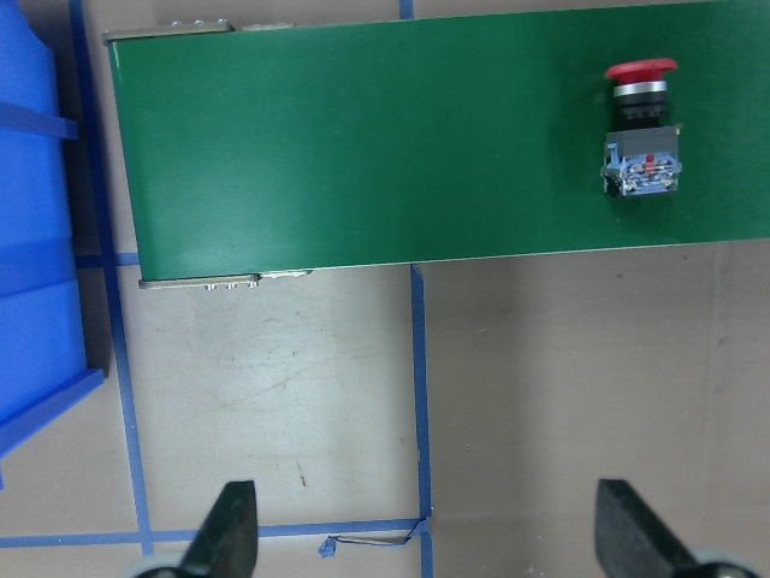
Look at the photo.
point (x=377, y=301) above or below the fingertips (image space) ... Above
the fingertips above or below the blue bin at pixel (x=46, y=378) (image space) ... Below
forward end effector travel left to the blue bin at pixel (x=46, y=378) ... 0.220m
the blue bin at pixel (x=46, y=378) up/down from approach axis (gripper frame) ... Down: 0.026m
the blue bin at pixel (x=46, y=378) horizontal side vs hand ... Left
